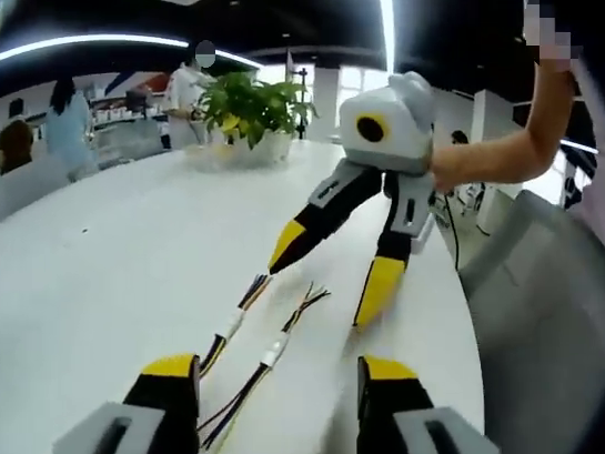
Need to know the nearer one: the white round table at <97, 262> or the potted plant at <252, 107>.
The white round table sits closer.
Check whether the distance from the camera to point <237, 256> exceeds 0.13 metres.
Yes.
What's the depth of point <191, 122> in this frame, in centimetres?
Around 124 centimetres.
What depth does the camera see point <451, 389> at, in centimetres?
The camera is 13 centimetres from point <451, 389>.
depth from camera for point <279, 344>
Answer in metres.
0.17 metres, roughly.
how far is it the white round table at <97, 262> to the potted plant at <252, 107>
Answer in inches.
My estimate is 23 inches.
